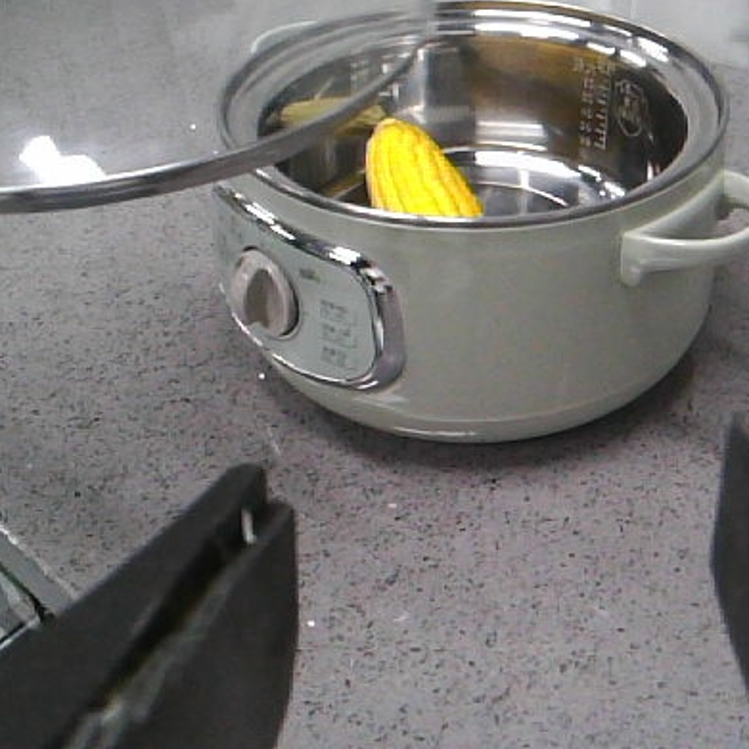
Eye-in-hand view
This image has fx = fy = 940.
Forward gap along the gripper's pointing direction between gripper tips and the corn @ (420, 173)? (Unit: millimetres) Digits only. 354
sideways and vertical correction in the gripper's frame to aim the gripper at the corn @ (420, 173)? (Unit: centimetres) left by 4, down by 5
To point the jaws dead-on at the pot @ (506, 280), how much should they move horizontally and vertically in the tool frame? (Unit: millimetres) right by 5, down by 62
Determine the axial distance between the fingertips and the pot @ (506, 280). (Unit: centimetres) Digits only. 24
